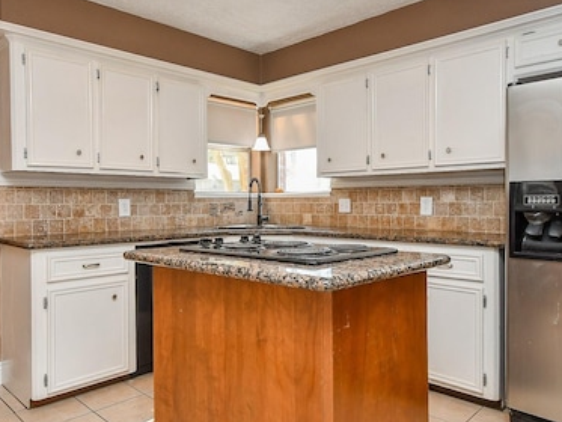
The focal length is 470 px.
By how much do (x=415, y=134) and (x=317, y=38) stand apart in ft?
4.43

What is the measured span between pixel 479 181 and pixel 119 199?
259 cm

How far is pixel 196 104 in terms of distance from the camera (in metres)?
3.78

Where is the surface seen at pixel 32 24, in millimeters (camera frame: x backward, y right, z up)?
(-2915, -1550, 1161)

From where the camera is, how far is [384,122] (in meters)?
3.35

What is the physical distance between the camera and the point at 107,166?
3215 millimetres

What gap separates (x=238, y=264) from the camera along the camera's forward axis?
1.47 m

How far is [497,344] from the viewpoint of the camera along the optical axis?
264 centimetres

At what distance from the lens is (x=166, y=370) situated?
1.95 metres

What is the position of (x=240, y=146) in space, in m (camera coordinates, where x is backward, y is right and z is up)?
(-4.48, -0.39, 0.61)

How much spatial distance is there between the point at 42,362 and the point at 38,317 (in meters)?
0.26

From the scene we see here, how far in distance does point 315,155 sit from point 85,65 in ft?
6.67

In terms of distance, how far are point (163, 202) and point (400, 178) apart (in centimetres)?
190

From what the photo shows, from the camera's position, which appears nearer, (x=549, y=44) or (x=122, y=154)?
(x=549, y=44)

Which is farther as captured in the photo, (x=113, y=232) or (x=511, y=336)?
(x=113, y=232)

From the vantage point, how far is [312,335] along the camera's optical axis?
4.63ft

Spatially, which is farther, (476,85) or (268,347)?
(476,85)

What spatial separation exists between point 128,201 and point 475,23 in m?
2.73

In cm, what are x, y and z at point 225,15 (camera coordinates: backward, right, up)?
(-349, -42, 146)

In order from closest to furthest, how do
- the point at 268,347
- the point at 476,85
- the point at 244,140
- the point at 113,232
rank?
the point at 268,347 < the point at 476,85 < the point at 113,232 < the point at 244,140

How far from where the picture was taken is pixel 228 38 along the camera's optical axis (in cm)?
399

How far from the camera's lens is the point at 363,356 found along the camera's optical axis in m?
1.51

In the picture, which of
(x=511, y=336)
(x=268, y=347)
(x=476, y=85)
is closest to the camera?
(x=268, y=347)
